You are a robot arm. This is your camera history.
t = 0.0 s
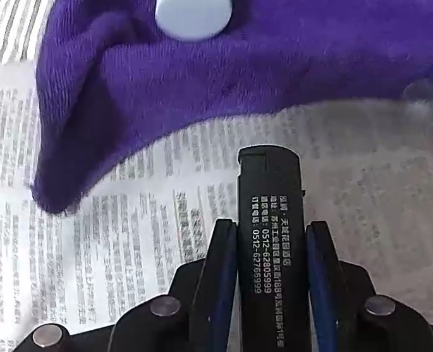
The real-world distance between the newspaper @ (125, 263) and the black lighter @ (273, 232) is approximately 6 cm.
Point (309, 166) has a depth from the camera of 16 cm.
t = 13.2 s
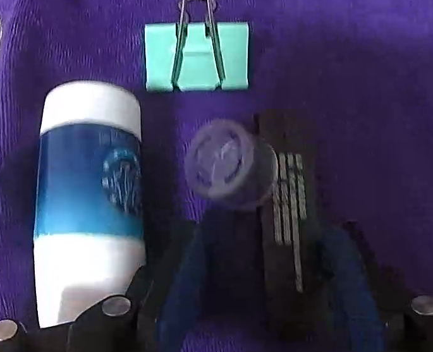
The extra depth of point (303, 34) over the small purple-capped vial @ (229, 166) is 4 cm.
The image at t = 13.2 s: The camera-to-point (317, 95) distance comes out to 16 cm.
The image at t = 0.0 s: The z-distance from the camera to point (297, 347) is 10 cm.
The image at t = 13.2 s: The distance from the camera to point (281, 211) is 13 cm.
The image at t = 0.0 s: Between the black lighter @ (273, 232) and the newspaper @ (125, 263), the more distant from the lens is the newspaper.
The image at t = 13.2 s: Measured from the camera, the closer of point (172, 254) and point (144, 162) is point (172, 254).
